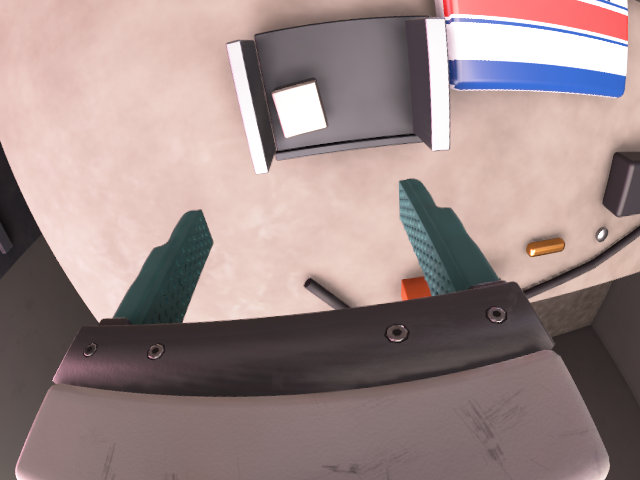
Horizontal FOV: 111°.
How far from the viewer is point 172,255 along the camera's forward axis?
0.388ft

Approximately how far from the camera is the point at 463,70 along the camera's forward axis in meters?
0.26

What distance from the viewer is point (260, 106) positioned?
0.834 ft

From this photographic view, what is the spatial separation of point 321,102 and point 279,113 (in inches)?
1.46

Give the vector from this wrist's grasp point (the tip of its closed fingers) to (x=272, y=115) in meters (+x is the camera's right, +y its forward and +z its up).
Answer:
(-0.036, 0.141, 0.104)

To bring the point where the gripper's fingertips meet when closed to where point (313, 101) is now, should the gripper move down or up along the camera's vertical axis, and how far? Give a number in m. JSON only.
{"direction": "up", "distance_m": 0.104}

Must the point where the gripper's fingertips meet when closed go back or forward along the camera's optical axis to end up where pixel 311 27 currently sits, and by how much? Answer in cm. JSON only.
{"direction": "forward", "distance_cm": 9.5}

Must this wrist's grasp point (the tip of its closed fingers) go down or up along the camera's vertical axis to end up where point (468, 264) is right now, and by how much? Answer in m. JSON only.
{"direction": "down", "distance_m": 0.020}

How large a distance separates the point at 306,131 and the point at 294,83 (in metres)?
0.04

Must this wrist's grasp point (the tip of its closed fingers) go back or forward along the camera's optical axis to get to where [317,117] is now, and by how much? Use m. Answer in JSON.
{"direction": "forward", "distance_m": 0.117}

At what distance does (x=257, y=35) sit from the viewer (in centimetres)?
24.9

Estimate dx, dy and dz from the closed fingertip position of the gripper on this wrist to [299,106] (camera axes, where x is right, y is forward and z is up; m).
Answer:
(-0.008, 0.111, 0.100)

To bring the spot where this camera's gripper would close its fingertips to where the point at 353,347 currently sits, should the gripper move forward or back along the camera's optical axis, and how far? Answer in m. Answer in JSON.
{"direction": "back", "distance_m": 0.094}

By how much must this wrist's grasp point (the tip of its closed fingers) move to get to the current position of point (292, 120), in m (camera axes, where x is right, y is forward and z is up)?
(-0.015, 0.118, 0.090)

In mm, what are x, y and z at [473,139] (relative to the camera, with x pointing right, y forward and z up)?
(171, 328, 112)

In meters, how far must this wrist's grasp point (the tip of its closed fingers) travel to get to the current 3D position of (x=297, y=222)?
0.23

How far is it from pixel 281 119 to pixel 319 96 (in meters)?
0.04

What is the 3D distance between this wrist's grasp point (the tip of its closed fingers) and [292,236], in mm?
246

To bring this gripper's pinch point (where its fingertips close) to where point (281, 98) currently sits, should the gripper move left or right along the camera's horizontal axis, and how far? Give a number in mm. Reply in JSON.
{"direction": "left", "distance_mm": 23}

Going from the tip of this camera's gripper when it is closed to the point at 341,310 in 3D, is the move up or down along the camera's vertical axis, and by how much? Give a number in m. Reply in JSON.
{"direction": "down", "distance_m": 0.027}
